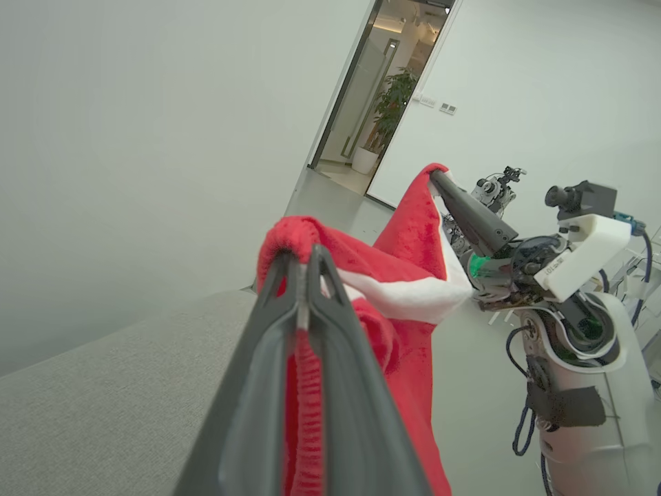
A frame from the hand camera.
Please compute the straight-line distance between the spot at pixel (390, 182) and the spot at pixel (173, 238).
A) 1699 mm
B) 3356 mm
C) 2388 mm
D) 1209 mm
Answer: B
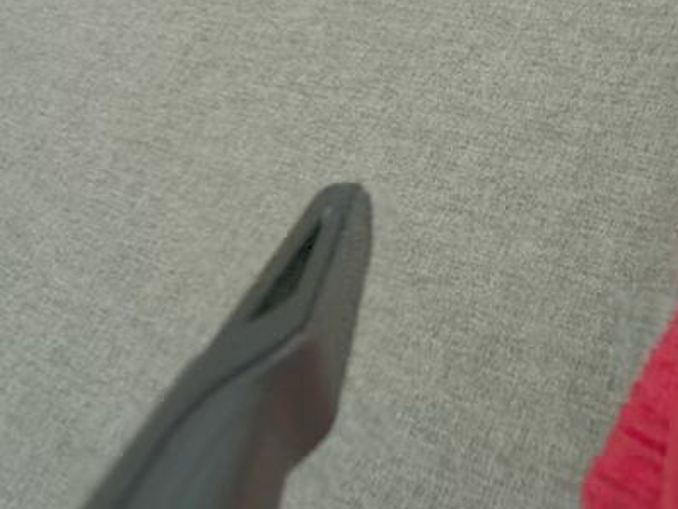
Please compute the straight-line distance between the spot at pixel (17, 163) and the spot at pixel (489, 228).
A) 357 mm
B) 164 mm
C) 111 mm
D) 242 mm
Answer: B
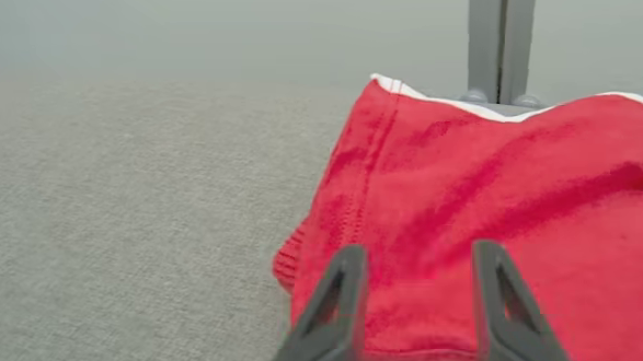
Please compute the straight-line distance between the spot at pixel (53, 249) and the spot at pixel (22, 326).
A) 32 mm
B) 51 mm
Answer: B
